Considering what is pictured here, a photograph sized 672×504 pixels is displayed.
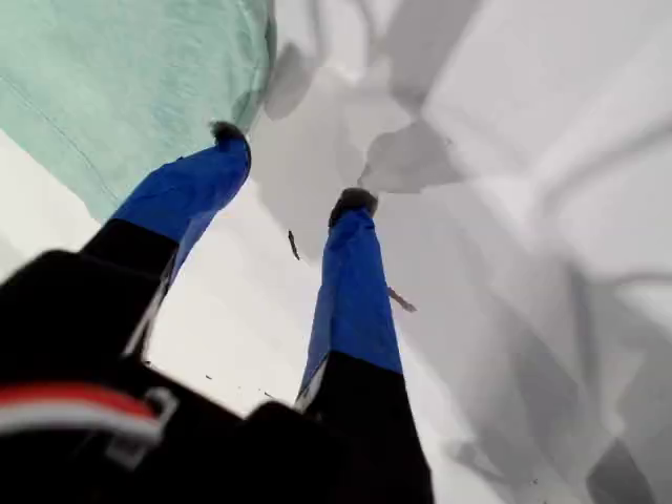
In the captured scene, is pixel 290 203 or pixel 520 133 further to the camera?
pixel 290 203

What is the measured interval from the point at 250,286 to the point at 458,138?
5.04 inches

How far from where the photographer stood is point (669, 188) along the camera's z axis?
0.141 m

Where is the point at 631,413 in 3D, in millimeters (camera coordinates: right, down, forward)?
(101, 55, 176)

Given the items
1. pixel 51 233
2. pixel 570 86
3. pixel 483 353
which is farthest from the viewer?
pixel 51 233

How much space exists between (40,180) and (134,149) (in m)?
0.097

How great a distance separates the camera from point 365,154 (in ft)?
0.599

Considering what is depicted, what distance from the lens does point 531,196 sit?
16.0 cm

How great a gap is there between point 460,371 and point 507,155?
3.55 inches

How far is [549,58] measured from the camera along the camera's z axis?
14.0cm

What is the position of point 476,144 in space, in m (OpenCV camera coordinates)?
(0.045, -0.034, 0.161)

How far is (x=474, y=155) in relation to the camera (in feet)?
0.535

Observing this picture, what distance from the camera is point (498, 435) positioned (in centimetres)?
20.9

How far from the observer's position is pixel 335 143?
18.7cm

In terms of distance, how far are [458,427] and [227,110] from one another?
0.532 feet

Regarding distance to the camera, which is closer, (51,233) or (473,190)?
(473,190)

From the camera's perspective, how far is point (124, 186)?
263mm

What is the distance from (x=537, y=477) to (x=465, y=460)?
2.9 cm

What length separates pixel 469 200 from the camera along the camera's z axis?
0.171 meters

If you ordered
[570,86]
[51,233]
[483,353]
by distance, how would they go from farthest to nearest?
[51,233], [483,353], [570,86]

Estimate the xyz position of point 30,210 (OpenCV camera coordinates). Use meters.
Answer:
(-0.189, -0.026, 0.325)
